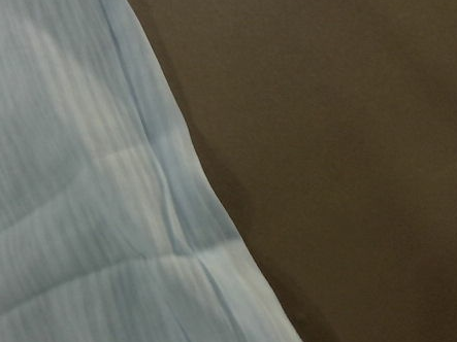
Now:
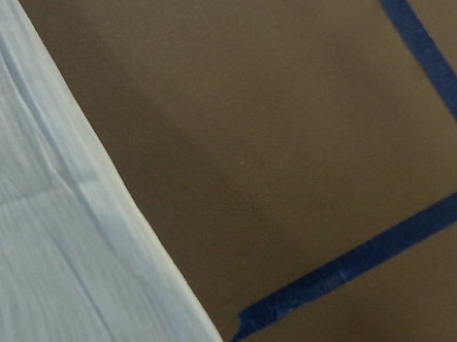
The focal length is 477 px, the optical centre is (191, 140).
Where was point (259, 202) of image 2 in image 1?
out of view
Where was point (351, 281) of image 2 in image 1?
out of view
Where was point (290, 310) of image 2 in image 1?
out of view
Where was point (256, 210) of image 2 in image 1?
out of view
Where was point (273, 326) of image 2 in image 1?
out of view
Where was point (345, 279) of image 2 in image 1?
out of view
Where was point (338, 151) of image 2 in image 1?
out of view
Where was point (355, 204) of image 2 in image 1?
out of view
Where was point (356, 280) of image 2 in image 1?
out of view
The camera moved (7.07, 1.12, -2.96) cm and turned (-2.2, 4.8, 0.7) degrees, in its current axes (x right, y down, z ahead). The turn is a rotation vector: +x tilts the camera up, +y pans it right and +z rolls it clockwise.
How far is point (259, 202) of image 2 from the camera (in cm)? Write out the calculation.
In image 1: out of view, so can't triangulate
Depth by eye: about 19.6 cm
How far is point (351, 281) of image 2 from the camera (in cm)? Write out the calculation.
In image 1: out of view, so can't triangulate
Depth by eye: about 18.9 cm
